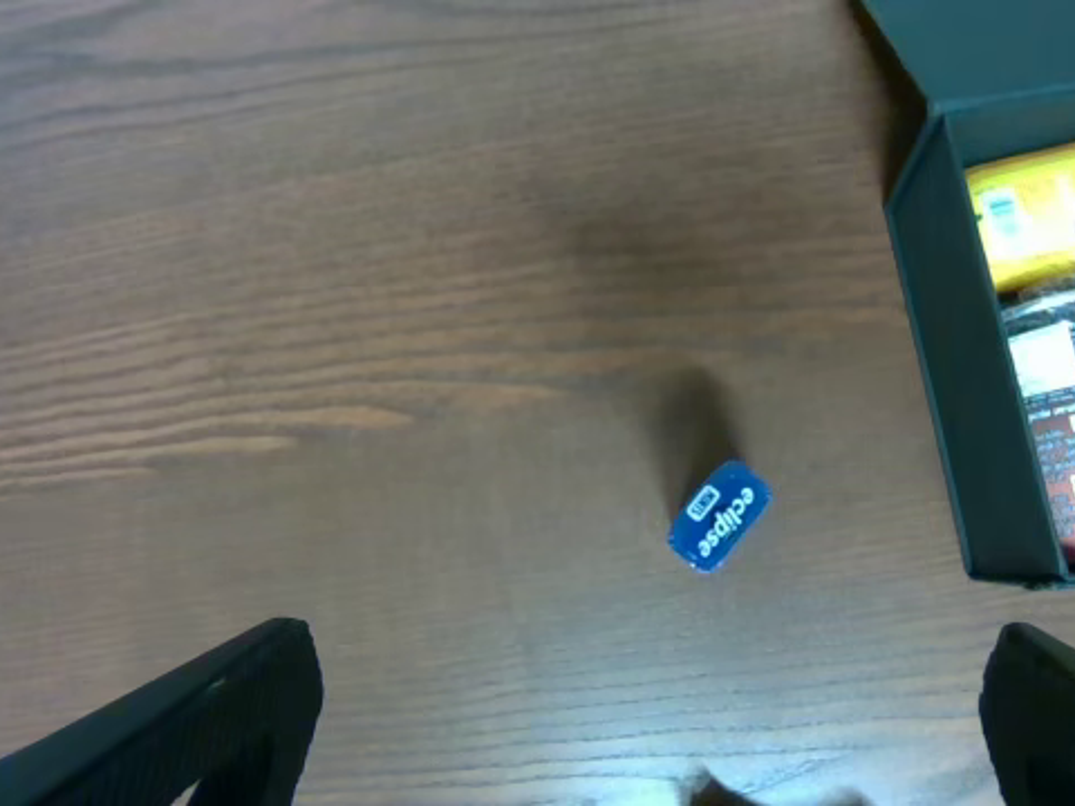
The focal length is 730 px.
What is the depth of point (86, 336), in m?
0.38
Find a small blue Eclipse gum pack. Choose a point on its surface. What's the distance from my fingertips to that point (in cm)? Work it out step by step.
Where the fingertips would meet: pixel (636, 660), depth ≈ 9.5 cm
Small blue Eclipse gum pack: pixel (724, 507), depth ≈ 25.6 cm
Ahead = object depth − fingertip depth = 25.6 − 9.5 = 16.1 cm
Right of the fingertips ≈ 2.9 cm
Down from the fingertips ≈ 0.3 cm
Straight-line distance = √(ahead² + right² + down²) = √(16.1² + 2.9² + 0.3²) = 16.4 cm
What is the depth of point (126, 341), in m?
0.37
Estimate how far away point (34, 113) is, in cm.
40.6
